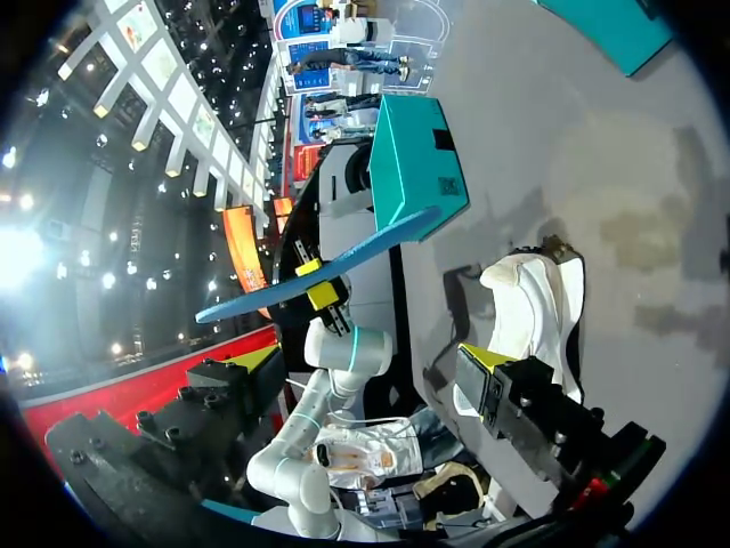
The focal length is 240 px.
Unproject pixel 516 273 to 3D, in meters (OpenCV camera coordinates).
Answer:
(0.146, 0.011, 0.212)

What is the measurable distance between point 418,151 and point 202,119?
8040 mm

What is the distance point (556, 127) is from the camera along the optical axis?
0.196m

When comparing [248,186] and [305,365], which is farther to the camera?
[248,186]

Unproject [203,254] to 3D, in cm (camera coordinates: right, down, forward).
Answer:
(-478.8, -25.3, 577.9)

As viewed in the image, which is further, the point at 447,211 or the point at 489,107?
the point at 447,211

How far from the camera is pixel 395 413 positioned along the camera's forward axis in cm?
251.3

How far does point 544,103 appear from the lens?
0.651ft

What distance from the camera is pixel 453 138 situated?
471mm

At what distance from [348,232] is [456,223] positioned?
91.09 inches

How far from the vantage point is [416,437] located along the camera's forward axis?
3.429 ft

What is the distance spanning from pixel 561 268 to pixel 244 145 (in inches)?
349.29

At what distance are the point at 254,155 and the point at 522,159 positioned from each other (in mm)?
8567

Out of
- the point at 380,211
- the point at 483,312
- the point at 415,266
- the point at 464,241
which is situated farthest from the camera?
the point at 415,266

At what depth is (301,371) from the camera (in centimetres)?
256.0

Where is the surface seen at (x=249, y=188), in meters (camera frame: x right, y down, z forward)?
(-3.938, -2.402, 6.938)

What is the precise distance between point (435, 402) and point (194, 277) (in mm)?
6893

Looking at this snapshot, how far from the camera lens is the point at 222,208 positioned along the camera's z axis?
6371 millimetres

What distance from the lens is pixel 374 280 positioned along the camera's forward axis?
2769 mm

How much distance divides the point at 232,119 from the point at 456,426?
30.467 feet

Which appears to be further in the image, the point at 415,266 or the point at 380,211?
the point at 415,266

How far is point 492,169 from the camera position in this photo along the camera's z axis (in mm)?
359

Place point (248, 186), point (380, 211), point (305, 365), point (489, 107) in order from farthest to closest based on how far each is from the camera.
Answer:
point (248, 186), point (305, 365), point (380, 211), point (489, 107)
